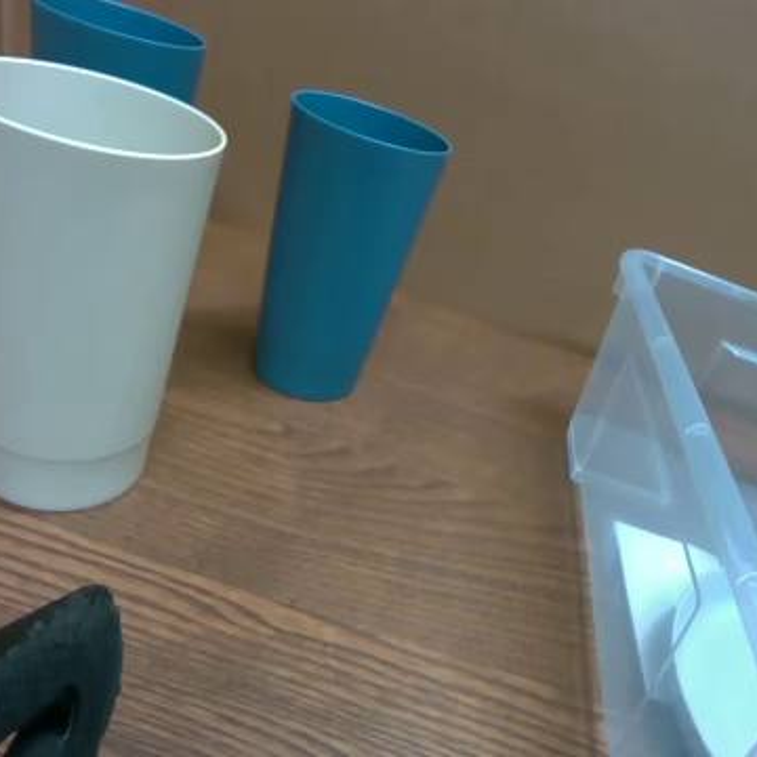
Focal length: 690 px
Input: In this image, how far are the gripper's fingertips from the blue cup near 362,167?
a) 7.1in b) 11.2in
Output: b
